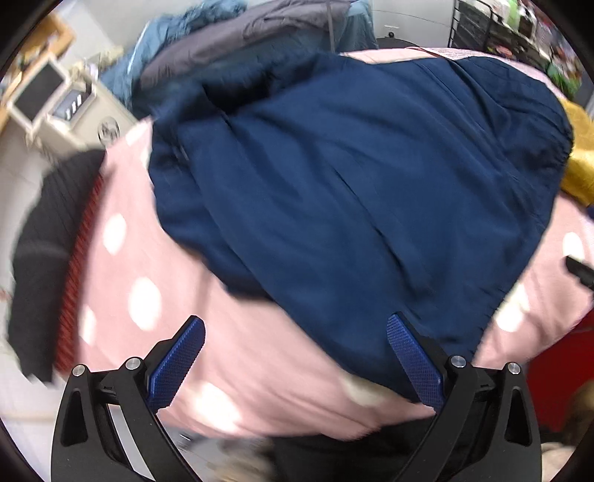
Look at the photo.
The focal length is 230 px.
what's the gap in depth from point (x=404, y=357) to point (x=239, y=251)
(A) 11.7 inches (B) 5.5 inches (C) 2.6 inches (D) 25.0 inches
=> (C) 2.6 inches
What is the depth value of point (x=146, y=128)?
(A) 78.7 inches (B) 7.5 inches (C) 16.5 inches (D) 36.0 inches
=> (C) 16.5 inches
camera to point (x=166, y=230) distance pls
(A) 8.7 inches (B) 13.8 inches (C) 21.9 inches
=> (A) 8.7 inches
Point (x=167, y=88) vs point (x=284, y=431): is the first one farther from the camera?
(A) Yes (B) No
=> (A) Yes
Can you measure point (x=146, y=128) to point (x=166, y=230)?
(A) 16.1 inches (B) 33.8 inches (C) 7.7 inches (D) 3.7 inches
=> (A) 16.1 inches
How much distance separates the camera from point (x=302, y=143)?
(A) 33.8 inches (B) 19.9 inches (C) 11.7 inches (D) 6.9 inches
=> (D) 6.9 inches
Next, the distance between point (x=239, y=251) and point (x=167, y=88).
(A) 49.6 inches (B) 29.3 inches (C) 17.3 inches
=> (A) 49.6 inches
